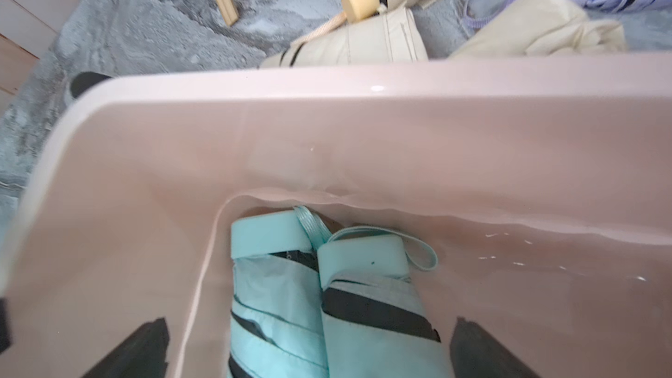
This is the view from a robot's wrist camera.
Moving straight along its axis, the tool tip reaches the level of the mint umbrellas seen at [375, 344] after 1.4in.
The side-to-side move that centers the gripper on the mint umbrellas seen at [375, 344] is 1.2in to the right.
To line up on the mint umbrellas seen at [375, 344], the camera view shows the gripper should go down.
